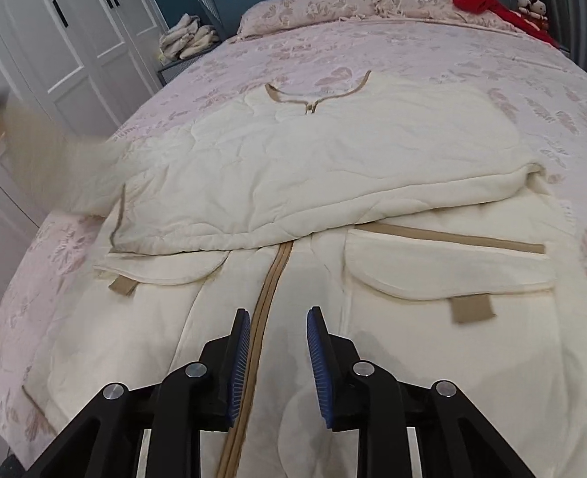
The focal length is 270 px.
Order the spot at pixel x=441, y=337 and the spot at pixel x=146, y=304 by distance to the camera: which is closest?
The spot at pixel x=441, y=337
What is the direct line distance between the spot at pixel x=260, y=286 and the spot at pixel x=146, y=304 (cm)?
Around 10.4 centimetres
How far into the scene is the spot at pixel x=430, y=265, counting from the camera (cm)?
Around 15.8 centimetres
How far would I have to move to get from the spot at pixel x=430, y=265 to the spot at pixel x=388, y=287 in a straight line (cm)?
Around 3.2 centimetres
